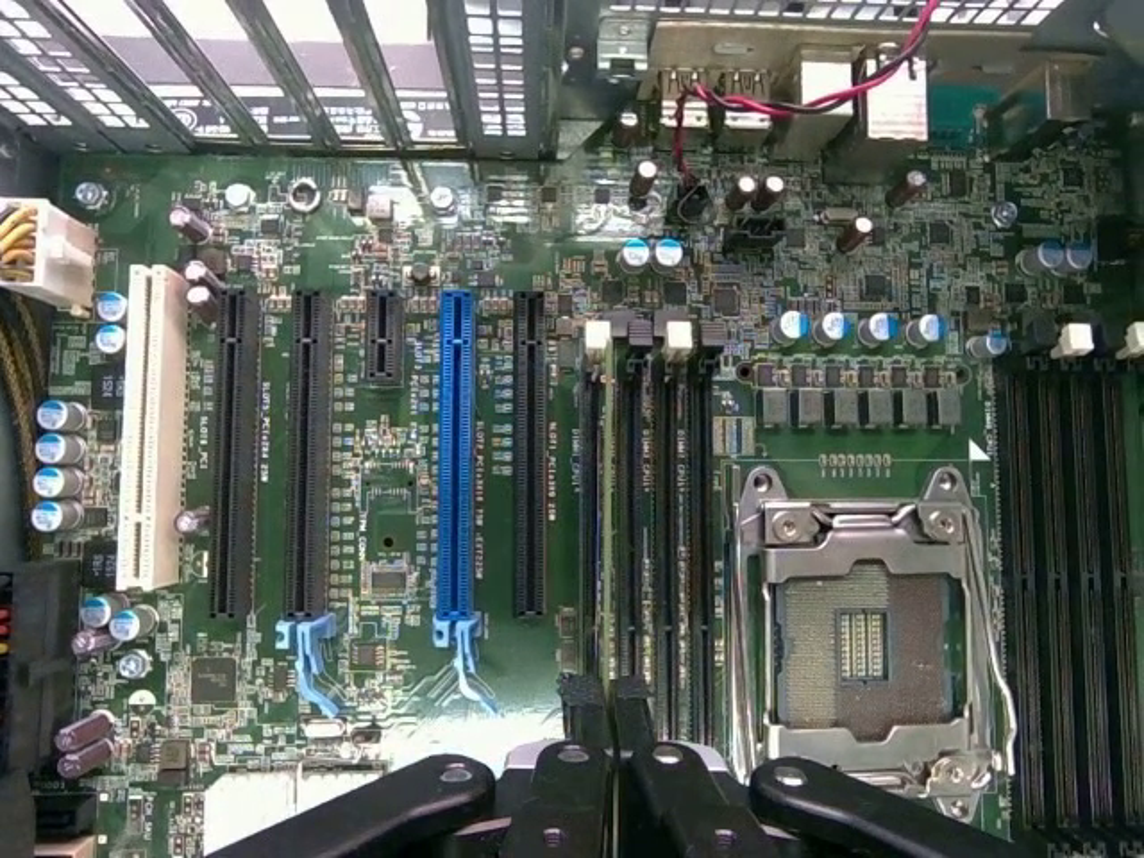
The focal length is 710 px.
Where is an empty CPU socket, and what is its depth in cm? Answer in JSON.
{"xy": [858, 628], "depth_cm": 20.3}
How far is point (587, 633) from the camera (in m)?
0.201
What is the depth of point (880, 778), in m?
0.198
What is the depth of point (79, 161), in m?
0.203
